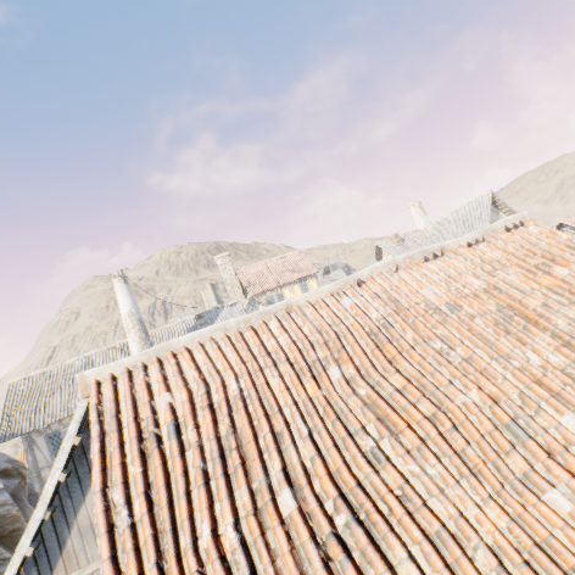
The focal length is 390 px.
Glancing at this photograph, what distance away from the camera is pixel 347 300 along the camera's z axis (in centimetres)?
577

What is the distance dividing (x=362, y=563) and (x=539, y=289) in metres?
4.40

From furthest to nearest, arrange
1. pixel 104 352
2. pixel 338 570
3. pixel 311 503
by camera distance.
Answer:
pixel 104 352
pixel 311 503
pixel 338 570

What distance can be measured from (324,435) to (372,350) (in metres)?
1.33

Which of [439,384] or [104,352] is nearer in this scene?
[439,384]

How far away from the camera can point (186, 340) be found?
5410 millimetres

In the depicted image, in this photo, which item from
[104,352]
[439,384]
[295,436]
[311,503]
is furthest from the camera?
[104,352]

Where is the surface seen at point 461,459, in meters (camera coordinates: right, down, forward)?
(1.66, 1.64, 3.69)

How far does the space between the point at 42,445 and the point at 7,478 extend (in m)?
3.62

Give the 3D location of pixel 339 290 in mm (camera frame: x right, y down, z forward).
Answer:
(808, 54, 5976)

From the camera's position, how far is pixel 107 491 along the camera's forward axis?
3.91 meters

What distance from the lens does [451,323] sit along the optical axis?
5.16 meters

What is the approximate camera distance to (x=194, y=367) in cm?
503

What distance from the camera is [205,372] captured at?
198 inches

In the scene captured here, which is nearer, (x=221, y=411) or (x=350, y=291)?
(x=221, y=411)

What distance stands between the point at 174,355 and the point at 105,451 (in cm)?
138

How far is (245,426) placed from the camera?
4.26 meters

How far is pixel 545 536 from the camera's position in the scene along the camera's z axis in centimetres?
313

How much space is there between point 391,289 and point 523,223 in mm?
3218

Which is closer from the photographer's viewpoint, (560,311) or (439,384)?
(439,384)

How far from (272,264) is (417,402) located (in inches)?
1321

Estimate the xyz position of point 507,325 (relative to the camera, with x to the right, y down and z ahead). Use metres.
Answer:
(2.89, 0.51, 5.02)

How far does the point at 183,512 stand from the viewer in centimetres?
363
